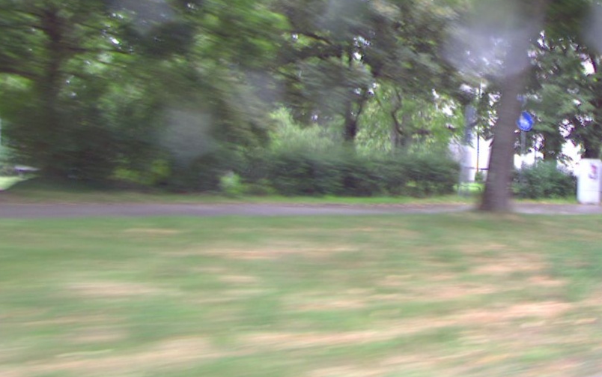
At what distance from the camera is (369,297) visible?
22.7 ft

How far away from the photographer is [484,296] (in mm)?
7294

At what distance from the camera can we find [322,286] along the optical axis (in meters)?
7.20

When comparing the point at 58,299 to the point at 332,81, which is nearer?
the point at 58,299

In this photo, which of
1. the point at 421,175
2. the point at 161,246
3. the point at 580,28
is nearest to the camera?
the point at 161,246

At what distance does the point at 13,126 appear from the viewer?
1745cm

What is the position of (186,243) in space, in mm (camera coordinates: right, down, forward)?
(-1201, 566, 8190)

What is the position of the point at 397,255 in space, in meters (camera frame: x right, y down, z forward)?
(1.12, 0.74, 8.47)

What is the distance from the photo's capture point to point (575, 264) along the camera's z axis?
28.2 ft

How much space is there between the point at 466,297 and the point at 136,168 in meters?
12.1

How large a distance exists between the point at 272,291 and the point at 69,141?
494 inches

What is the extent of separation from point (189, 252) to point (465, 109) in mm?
16469

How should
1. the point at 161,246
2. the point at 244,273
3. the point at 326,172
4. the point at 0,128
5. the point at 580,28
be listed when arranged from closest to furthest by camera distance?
the point at 244,273, the point at 161,246, the point at 580,28, the point at 0,128, the point at 326,172

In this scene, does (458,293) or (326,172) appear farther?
(326,172)

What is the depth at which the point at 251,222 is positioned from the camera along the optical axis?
9746 mm

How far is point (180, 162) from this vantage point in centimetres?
1855

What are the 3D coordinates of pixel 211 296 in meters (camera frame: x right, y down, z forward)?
(-0.74, 0.88, 6.49)

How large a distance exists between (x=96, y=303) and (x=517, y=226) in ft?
23.3

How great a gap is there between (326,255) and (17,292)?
3.39 meters

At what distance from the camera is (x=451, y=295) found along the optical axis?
7273 mm

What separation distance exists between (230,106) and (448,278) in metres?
12.8

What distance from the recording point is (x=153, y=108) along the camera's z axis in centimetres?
1967

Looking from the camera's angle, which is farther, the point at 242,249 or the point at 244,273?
the point at 242,249
